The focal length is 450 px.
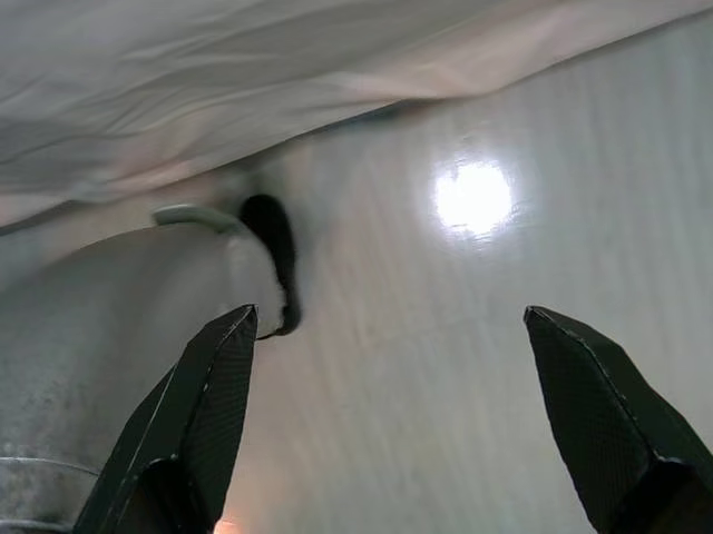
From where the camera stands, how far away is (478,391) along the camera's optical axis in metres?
0.610

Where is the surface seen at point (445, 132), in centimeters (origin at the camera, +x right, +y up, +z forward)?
(11.1, 16.1, 57.1)

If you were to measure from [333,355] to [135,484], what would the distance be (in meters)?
0.572

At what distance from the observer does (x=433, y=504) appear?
0.641 metres

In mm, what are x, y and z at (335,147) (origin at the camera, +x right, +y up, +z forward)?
(-28, 146, 585)

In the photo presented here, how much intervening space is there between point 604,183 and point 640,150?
5.4cm

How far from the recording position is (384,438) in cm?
63.6

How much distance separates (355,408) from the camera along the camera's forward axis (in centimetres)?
63.5

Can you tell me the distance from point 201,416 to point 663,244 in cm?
62.3

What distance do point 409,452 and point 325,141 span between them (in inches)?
17.44

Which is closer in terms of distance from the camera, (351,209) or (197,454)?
(197,454)

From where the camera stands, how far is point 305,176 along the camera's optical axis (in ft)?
1.945

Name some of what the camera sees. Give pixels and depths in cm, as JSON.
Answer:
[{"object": "glossy floor", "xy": [479, 279], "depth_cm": 59.0}]

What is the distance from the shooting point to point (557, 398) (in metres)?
0.097

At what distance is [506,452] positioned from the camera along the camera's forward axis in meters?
0.614

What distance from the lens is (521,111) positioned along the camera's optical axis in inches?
21.95

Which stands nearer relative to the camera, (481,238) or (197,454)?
(197,454)
